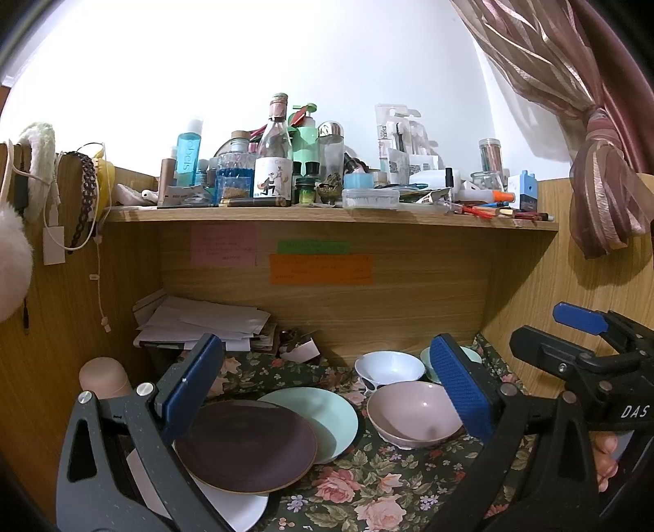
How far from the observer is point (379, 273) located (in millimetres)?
516

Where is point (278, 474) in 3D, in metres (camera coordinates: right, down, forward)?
(-0.057, 0.253, 0.217)

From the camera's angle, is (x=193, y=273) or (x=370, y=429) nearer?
(x=370, y=429)

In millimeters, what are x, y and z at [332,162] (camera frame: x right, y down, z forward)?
(11, -158, 372)

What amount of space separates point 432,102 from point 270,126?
426 mm

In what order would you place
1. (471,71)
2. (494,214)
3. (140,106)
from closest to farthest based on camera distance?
(494,214) < (140,106) < (471,71)

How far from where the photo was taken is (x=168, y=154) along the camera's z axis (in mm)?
307

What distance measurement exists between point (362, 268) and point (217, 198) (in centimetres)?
32.0

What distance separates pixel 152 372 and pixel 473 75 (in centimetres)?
106.9

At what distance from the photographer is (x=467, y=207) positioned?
30.4 centimetres

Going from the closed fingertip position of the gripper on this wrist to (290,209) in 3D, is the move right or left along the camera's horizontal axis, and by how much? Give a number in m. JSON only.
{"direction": "left", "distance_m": 0.040}

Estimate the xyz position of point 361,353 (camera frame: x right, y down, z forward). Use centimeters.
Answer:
(8.0, 20.4, 54.1)

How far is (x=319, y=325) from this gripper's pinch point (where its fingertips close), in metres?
0.406

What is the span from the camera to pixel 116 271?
1.036 feet

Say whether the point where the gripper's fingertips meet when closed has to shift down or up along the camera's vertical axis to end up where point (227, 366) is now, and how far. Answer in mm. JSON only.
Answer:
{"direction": "down", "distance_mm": 137}

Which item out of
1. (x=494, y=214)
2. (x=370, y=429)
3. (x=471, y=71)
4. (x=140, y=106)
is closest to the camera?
(x=494, y=214)

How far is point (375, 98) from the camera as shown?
46.8 cm

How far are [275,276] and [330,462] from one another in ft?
1.177

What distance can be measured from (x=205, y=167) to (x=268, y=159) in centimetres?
20.4

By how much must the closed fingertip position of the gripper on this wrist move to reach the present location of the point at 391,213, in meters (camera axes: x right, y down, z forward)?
(0.076, -0.093, 0.149)

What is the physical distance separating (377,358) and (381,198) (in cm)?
39.1

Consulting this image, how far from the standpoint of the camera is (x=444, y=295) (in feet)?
1.758

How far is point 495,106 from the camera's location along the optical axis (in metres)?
0.461

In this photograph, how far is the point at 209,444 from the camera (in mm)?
274

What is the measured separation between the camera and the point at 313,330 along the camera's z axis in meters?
0.525

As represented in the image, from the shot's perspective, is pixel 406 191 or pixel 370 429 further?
pixel 370 429
